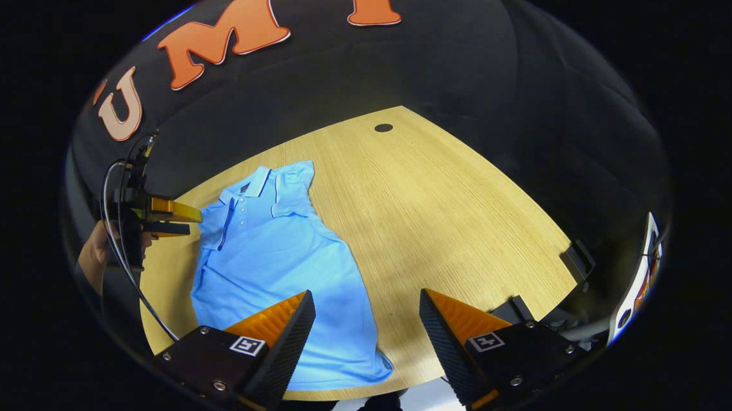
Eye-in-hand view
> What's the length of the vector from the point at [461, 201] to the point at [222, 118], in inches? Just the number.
25.4
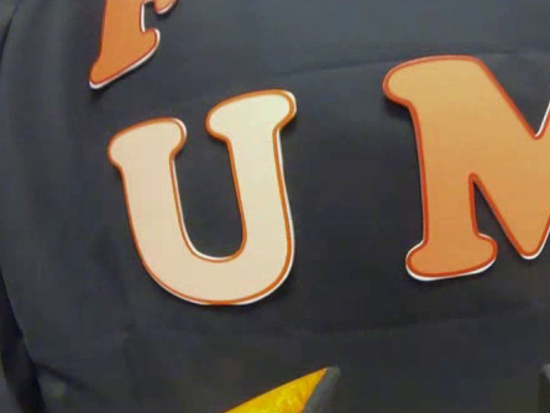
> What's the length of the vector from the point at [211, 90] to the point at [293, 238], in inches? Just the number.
10.1
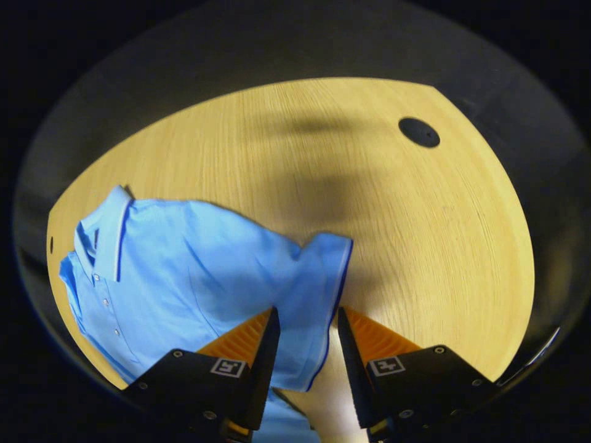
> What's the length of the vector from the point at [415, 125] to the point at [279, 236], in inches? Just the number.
8.0
